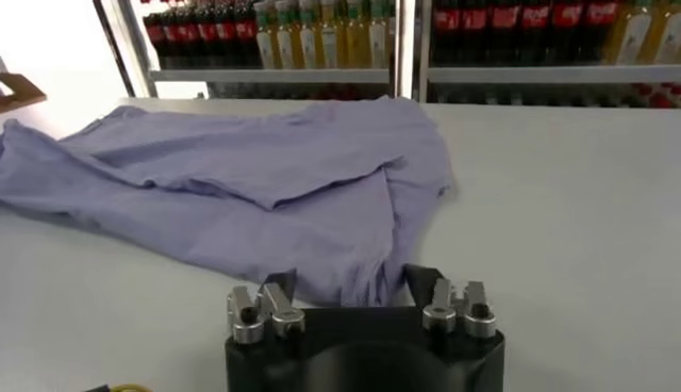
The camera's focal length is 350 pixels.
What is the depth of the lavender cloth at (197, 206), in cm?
33.8
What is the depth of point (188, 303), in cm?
23.6
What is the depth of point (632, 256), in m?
0.242
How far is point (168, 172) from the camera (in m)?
0.391
